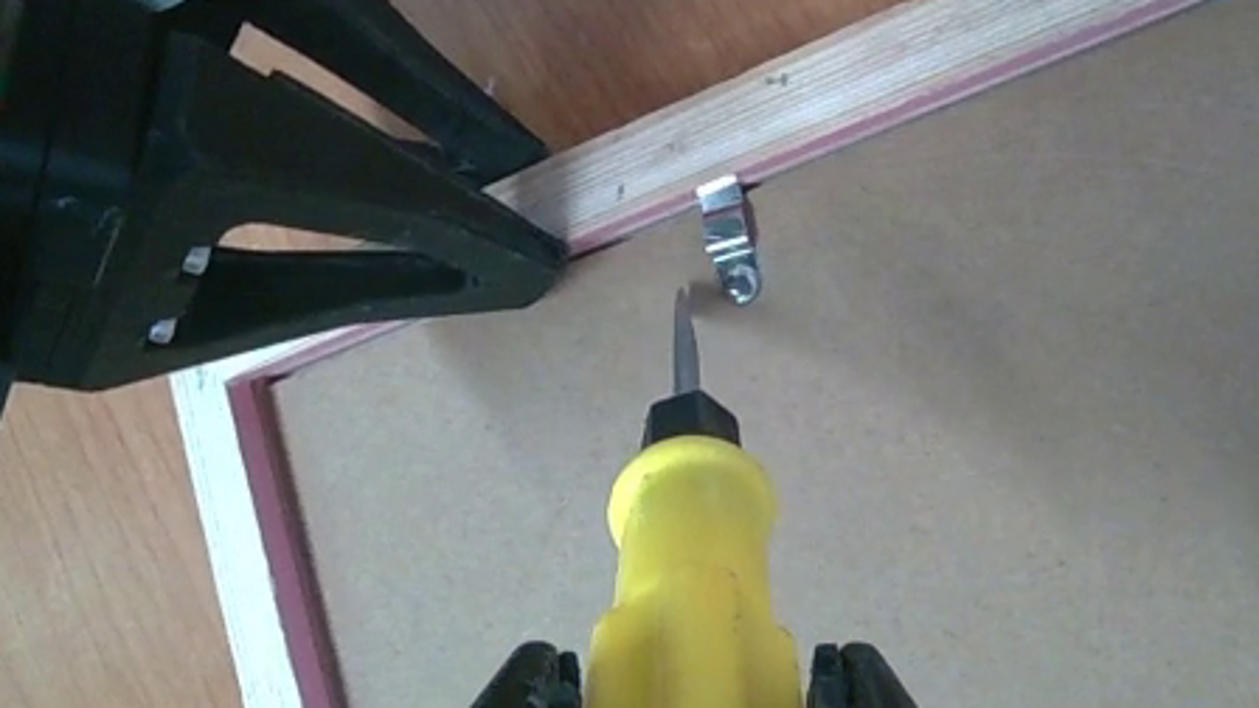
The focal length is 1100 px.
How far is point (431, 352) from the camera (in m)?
0.223
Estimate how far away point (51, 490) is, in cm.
26.9
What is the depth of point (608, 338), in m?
0.207
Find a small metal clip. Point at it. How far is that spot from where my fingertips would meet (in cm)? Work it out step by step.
Where the fingertips would meet: pixel (696, 686), depth: about 9.6 cm
Small metal clip: pixel (726, 206), depth: about 19.4 cm
Forward = object depth - fingertip depth = 19.4 - 9.6 = 9.8 cm
Right of the fingertips: about 0.7 cm
Down from the fingertips: about -5.1 cm
Total distance = sqrt(forward^2 + right^2 + down^2) = sqrt(9.8^2 + 0.7^2 + (-5.1)^2) = 11.1 cm
